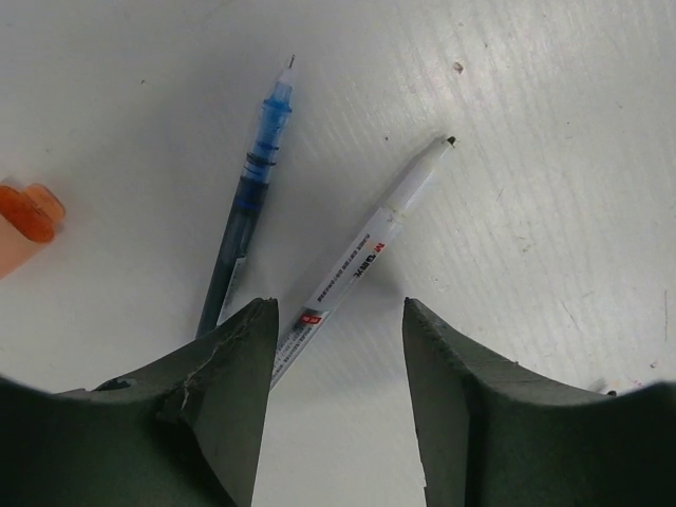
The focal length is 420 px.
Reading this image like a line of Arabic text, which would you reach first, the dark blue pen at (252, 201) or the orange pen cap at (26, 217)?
The dark blue pen.
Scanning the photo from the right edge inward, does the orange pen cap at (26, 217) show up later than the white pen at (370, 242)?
Yes.
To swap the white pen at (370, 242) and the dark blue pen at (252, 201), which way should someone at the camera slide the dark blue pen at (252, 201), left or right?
Right.
